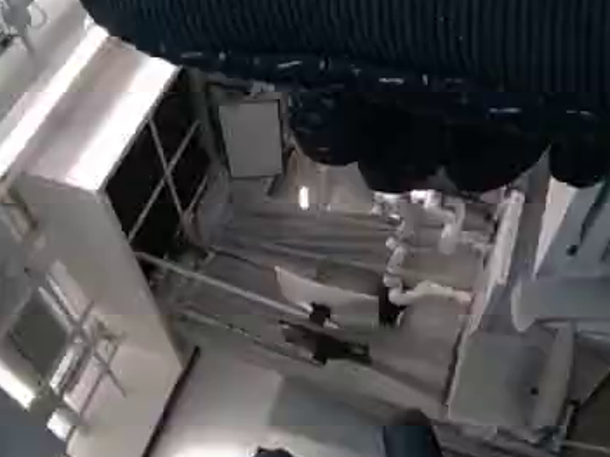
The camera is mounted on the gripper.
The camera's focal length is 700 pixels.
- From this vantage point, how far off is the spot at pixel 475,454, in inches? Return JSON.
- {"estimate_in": 160.5}
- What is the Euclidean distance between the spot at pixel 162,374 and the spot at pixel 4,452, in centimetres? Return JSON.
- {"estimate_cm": 144.5}
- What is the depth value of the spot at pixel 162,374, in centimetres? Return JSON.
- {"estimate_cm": 464.4}
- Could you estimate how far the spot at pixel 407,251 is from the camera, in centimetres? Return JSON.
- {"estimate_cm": 448.0}
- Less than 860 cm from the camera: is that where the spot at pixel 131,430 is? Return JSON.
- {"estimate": true}
